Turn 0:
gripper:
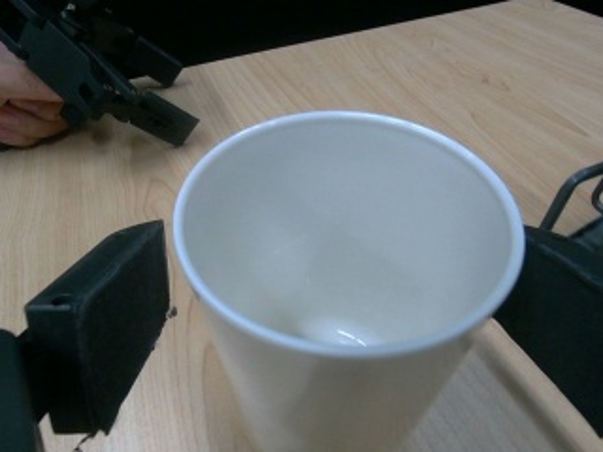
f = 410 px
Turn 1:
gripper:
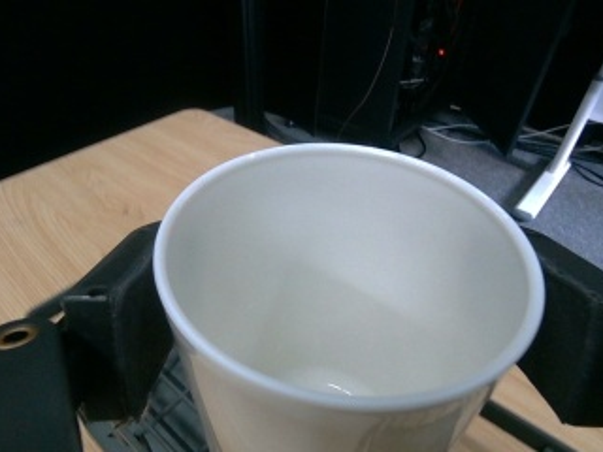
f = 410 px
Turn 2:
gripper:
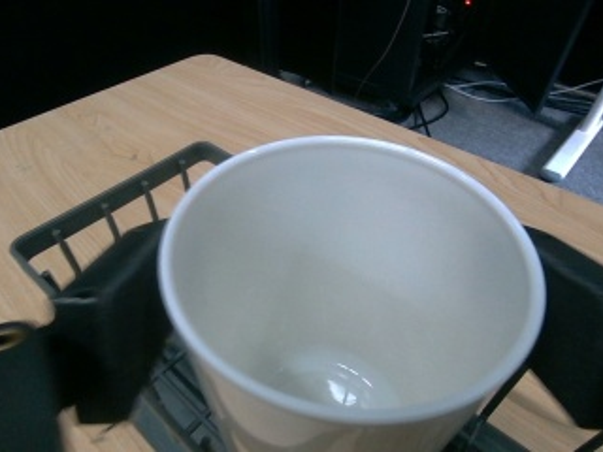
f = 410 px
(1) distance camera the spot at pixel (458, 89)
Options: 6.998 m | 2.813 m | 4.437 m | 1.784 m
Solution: 1.784 m
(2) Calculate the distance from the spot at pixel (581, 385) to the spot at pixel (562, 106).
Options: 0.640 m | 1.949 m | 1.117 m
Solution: 1.949 m
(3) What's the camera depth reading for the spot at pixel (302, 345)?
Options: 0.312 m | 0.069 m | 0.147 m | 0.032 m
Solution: 0.147 m
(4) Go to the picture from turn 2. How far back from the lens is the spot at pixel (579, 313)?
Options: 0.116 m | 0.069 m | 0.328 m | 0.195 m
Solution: 0.069 m
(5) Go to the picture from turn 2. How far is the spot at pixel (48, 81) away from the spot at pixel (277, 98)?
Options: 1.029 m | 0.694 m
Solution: 0.694 m
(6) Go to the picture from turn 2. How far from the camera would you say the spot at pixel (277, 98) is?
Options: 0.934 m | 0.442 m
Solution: 0.442 m
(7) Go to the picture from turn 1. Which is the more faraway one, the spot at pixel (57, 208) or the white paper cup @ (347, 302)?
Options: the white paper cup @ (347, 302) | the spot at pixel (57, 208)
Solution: the spot at pixel (57, 208)
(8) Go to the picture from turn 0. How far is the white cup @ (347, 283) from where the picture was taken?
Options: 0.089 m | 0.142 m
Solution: 0.142 m
